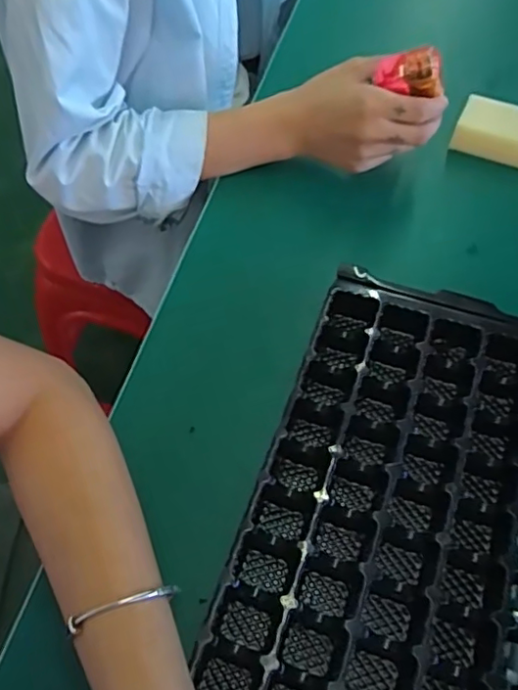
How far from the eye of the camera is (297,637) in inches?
12.51

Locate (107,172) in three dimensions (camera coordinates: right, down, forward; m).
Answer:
(-0.134, -0.145, 0.503)

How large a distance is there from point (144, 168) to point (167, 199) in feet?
0.110

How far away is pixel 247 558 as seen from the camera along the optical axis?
344 millimetres

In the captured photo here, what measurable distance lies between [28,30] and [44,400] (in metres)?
0.289

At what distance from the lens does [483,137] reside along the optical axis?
0.557 meters

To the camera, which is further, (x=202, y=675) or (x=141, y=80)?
(x=141, y=80)

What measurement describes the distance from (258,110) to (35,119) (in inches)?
7.36

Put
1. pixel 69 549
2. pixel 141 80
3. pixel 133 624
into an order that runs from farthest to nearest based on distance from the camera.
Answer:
pixel 141 80 > pixel 69 549 > pixel 133 624

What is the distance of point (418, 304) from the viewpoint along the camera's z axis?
426mm

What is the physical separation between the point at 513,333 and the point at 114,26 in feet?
1.248

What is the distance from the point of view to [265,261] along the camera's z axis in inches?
19.82

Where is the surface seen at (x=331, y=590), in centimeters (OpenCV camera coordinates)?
(4.3, 15.2, 33.4)

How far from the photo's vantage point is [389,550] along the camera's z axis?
351 millimetres

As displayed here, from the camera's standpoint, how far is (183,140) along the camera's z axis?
1.715 feet

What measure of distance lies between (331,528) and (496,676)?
0.389ft

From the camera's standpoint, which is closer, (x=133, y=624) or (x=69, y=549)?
(x=133, y=624)

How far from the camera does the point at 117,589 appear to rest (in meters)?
0.256

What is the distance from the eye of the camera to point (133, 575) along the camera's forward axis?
26.2 centimetres

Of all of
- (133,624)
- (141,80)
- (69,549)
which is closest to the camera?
(133,624)

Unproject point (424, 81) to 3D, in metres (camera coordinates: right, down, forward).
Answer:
(0.128, -0.202, 0.475)

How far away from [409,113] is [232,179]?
16.3cm
